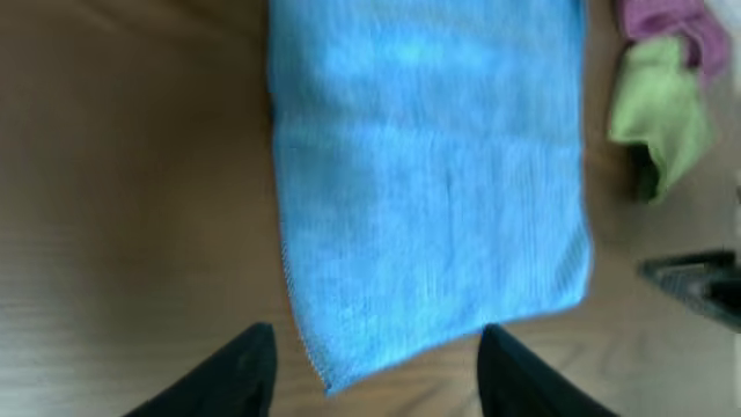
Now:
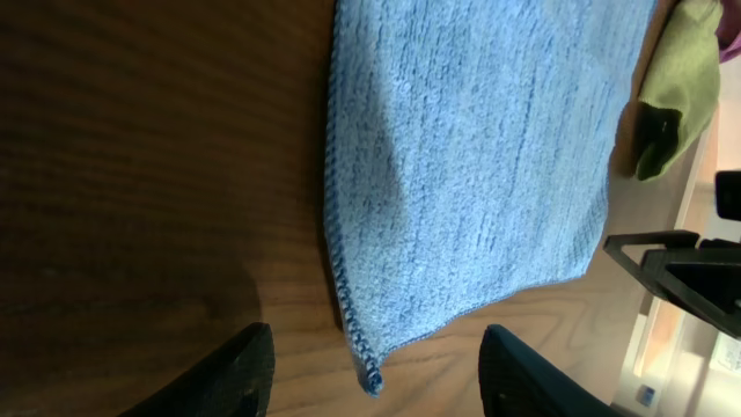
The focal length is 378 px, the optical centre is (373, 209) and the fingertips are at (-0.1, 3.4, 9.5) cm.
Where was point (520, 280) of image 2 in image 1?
[491, 316]
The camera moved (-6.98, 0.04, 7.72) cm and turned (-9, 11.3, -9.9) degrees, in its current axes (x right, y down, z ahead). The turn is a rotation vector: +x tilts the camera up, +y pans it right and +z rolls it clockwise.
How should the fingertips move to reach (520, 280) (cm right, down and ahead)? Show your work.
Same point in image 1: (491, 316)
Lens distortion: small
Without the rotation = (491, 316) rotated by (9, -11.3, 9.9) degrees = (397, 263)
Shift in x = 397 − 520 = -123 px
Pixels from centre = 397 − 373 = 24 px
Depth = (focal length × move right − pixels from centre × move ahead) / shift = (378 × (-6.98) − 24 × 7.72) / (-123) = (-2638.44 − 185.28) / (-123) = -2823.72 / (-123) = 23.0 cm
Right of the camera = (x − centre x) × depth / focal length = (520 − 373) × 23.0 / 378 = 8.9 cm
Down from the camera = (y − centre y) × depth / focal length = (280 − 209) × 23.0 / 378 = 4.3 cm
Offset = (right, down, depth) − fingertips = (8.9, 4.3, 23.0) − (-0.1, 3.4, 9.5) = (9.0, 0.9, 13.5) cm
Would closing now pinch that exact spot? no
